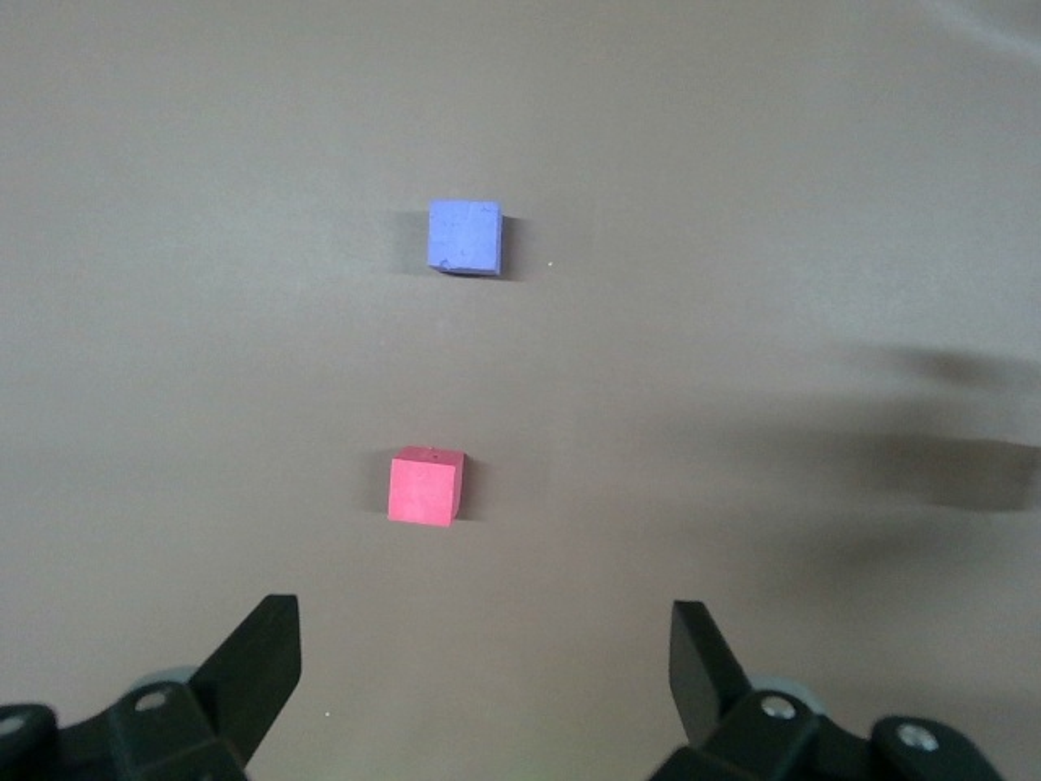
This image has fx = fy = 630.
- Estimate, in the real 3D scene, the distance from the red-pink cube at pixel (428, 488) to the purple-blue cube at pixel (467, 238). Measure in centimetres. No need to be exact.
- Straight line: 23 cm.
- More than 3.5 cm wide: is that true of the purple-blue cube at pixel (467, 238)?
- Yes.
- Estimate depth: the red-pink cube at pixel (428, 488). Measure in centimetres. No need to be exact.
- The camera is 59 cm from the red-pink cube at pixel (428, 488).
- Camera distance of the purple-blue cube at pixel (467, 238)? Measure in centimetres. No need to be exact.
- Estimated at 56 cm.
